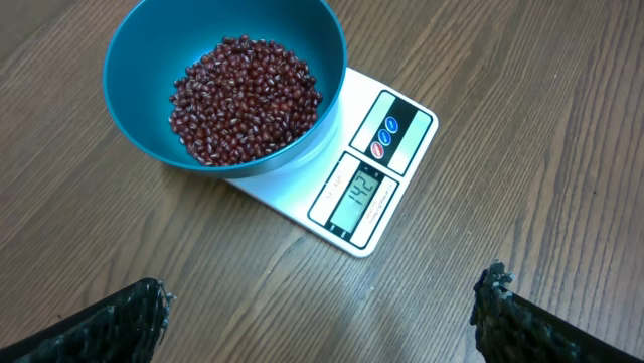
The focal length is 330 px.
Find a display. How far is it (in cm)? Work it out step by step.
Pixel: (352, 206)
Edge pixels: (340, 226), (369, 176)
Size in the image = sqrt((369 - 340)**2 + (226 - 176)**2) = 58 px
Actual size ~ 5.0 cm
Distance = focal length * actual size / size in the image = 330 * 5.0 / 58 = 28.4 cm
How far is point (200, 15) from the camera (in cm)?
27.0
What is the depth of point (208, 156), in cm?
25.5
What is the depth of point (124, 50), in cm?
23.5
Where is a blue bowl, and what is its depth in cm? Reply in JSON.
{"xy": [171, 30], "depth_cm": 26.3}
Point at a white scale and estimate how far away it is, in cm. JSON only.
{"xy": [336, 190], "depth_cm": 27.7}
